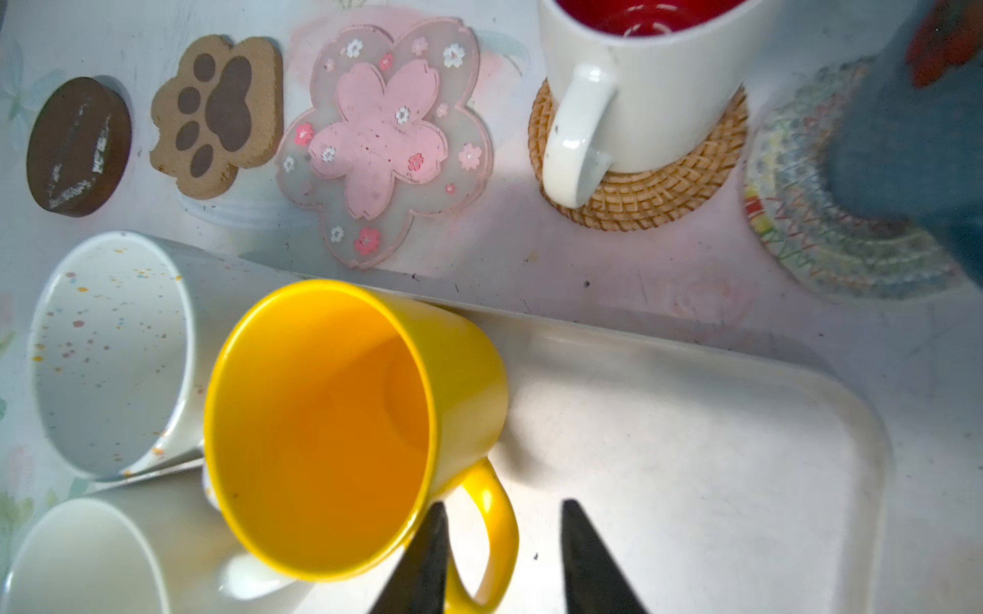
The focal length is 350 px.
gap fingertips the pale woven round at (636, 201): 15.2 centimeters
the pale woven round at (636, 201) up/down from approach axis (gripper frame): up by 5.9 centimeters
